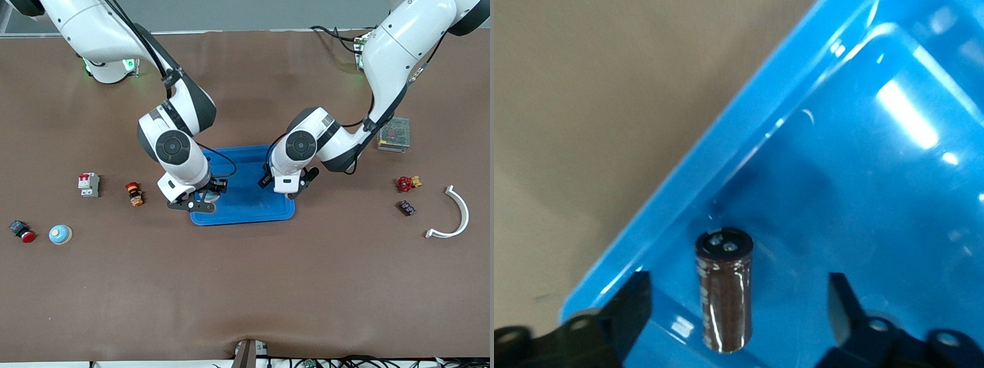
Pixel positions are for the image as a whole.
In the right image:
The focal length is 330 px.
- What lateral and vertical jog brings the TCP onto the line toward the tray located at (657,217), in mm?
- Left: 34mm, then up: 43mm.
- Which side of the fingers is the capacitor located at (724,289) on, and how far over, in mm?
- Left: 7mm.
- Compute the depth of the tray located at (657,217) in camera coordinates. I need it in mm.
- 141mm.
